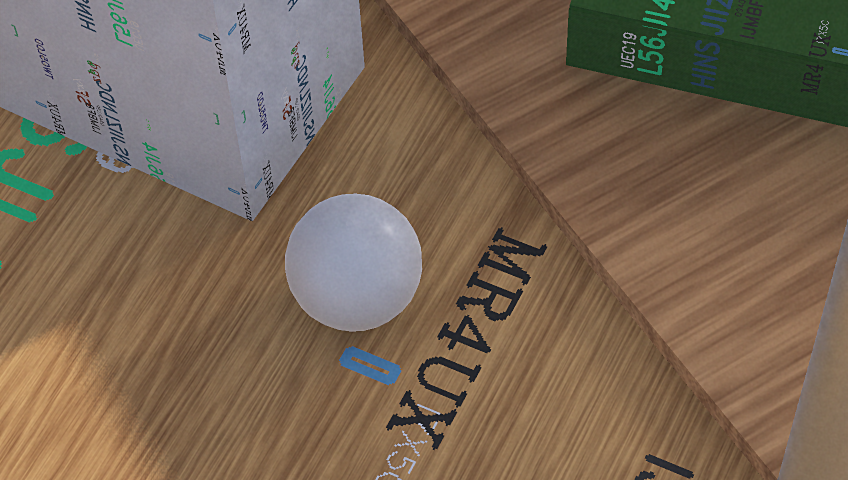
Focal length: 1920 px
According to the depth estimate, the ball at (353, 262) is 536 millimeters from the camera.
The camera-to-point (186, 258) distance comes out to 583 millimeters.
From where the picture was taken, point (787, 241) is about 571 millimeters away.
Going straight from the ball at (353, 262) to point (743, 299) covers 116 millimeters.
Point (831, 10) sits 585 millimeters from the camera.
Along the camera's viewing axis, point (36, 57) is 579 millimeters out.
